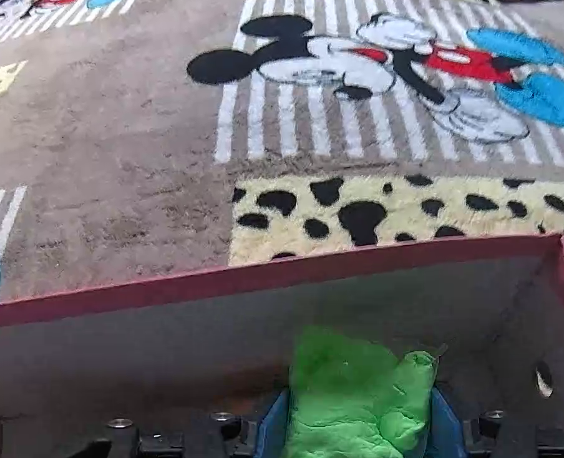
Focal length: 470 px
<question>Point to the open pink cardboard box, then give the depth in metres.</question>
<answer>x=238, y=280, 0.149 meters</answer>
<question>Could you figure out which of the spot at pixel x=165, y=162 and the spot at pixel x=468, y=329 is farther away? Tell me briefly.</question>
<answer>The spot at pixel x=165, y=162, I'd say.</answer>
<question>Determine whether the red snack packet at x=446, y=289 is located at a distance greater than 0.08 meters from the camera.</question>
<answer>I'd need a view that shows the red snack packet, and this one doesn't.</answer>
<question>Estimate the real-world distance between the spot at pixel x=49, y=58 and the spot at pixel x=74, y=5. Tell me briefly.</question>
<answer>Just about 0.154 meters.</answer>
